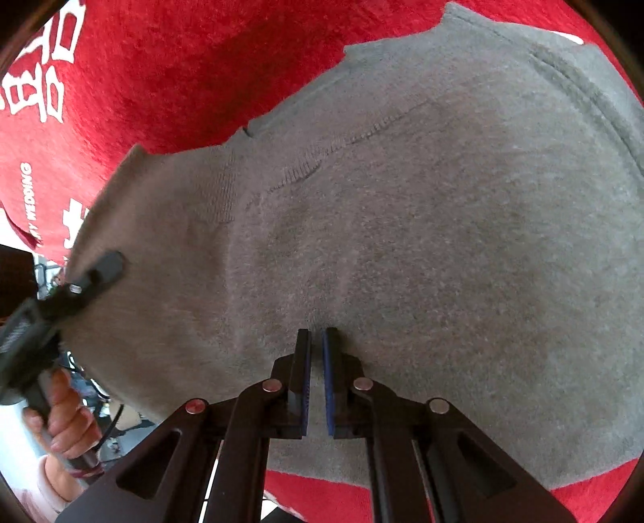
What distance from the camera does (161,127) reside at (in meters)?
0.209

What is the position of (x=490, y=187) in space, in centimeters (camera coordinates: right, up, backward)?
(9.5, 4.8, -10.5)

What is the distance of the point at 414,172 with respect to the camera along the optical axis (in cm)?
12.6

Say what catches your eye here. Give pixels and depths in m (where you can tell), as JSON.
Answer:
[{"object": "small grey knitted garment", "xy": [403, 241], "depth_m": 0.126}, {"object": "red cloth", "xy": [181, 60]}]

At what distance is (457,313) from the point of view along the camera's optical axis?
0.109 m

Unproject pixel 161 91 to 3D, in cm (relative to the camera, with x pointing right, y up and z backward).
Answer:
(-15.9, 18.8, -16.5)

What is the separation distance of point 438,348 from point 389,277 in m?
0.045

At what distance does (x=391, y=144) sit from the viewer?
13.6 cm

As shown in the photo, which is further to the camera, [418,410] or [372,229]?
[372,229]

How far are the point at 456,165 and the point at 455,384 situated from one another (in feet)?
0.387

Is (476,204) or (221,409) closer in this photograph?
(221,409)

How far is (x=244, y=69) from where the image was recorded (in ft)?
0.557

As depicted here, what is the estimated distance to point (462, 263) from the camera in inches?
4.37

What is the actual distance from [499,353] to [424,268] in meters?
0.061

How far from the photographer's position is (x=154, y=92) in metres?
0.163

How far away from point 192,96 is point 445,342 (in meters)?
0.300

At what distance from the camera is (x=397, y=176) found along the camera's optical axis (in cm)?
13.1
